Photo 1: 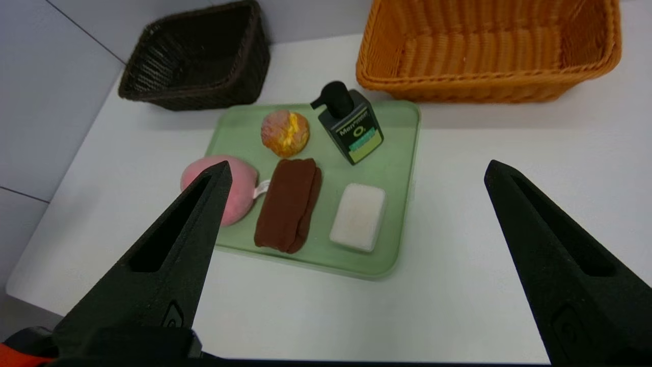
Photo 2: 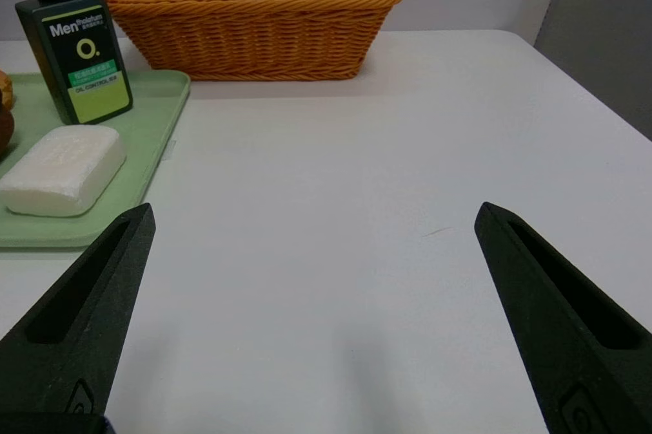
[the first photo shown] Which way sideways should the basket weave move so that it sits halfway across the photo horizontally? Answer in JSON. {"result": "left"}
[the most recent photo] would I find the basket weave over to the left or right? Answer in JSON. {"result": "left"}
